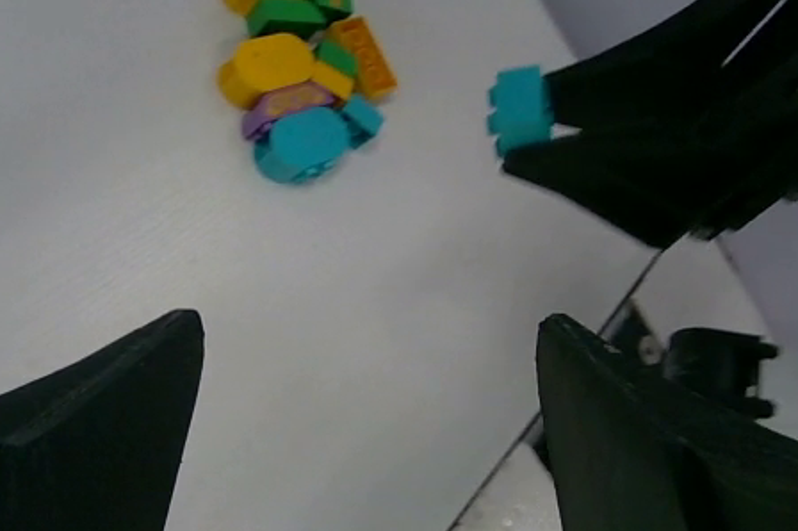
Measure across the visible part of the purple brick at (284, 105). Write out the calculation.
True size: about 6.5 cm
Edge pixels: (241, 127), (323, 87)
Size in the image = sqrt((323 - 241)^2 + (127 - 87)^2) = 91 px
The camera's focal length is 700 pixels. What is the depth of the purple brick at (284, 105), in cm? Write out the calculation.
Distance from the camera = focal length * true size / size in the image = 700 * 6.5 / 91 = 50.0 cm
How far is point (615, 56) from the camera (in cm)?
29.3
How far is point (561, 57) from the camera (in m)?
0.723
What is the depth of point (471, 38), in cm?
64.7
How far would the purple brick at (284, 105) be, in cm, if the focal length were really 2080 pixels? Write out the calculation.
Distance from the camera = focal length * true size / size in the image = 2080 * 6.5 / 91 = 148.6 cm
